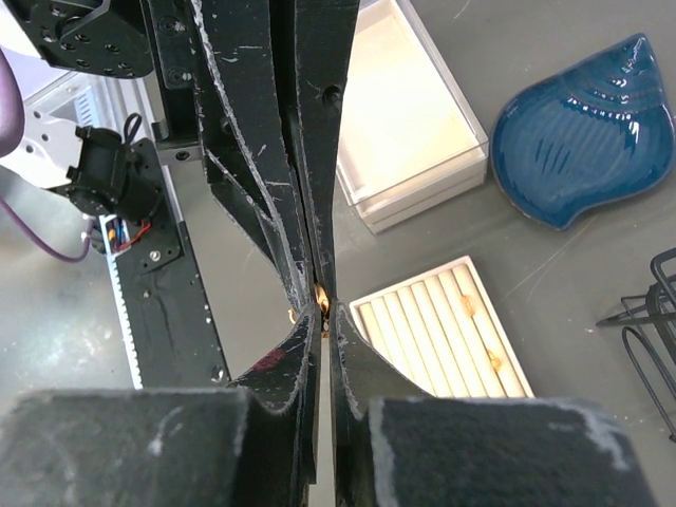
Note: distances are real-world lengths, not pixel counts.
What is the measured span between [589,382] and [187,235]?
49.0cm

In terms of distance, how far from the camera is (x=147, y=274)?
0.552 metres

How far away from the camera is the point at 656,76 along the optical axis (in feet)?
1.308

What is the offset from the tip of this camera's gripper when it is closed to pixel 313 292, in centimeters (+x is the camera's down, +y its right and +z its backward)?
(-0.7, -0.5, -0.2)

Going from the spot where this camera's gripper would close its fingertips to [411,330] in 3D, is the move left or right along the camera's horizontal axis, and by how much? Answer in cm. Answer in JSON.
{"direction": "right", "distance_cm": 8.0}

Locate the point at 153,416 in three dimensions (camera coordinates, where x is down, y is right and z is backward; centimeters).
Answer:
(1.3, -1.5, -3.3)

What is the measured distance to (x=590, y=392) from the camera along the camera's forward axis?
1.251ft

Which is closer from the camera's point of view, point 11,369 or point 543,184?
point 543,184

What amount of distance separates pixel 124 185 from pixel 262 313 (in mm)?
228

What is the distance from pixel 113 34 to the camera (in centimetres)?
20.5

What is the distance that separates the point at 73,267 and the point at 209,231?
22.9 centimetres

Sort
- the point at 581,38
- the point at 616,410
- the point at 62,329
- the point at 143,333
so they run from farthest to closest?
the point at 62,329 > the point at 143,333 > the point at 581,38 > the point at 616,410

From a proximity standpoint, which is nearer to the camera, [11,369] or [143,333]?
[143,333]

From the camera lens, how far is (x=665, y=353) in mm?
371

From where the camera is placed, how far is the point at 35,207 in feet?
2.132

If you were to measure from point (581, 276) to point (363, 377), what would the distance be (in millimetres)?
399

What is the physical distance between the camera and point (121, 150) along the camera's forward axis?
0.484 m

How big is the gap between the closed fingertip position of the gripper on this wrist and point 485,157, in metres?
0.300

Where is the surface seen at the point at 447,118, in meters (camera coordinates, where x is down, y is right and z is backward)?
(-0.140, 0.111, -0.418)

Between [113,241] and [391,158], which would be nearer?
[391,158]

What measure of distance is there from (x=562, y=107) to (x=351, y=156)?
228mm

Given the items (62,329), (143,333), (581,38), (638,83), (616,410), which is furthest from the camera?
(62,329)

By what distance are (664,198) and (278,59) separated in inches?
16.90

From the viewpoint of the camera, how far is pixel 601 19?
45.5 cm

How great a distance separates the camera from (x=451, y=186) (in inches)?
16.91

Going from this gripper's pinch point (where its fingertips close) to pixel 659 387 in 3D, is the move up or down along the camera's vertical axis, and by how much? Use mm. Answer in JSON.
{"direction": "down", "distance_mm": 97}

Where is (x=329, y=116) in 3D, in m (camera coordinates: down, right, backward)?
(-0.048, -0.003, -0.140)
